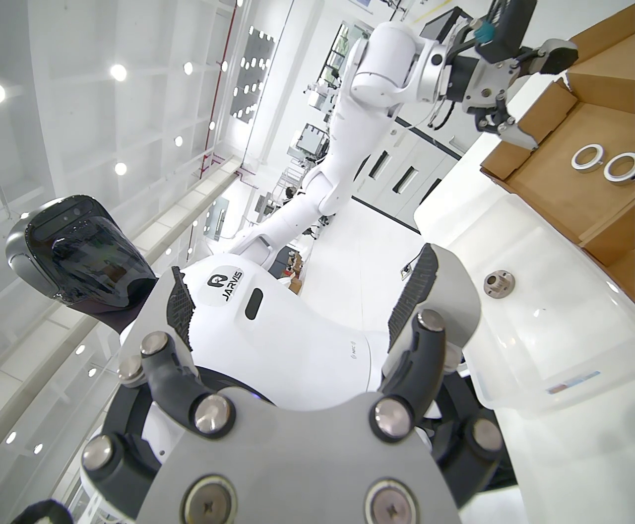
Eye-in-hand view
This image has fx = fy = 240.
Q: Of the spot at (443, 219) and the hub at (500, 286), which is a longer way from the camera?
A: The spot at (443, 219).
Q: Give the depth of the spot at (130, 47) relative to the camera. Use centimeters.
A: 324.0 centimeters.
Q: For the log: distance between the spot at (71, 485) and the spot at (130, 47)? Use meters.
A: 6.917 meters.
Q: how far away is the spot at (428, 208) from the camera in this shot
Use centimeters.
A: 81.5 centimeters.
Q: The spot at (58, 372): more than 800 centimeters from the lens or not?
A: Nope.
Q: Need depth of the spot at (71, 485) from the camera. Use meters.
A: 3.395 meters.
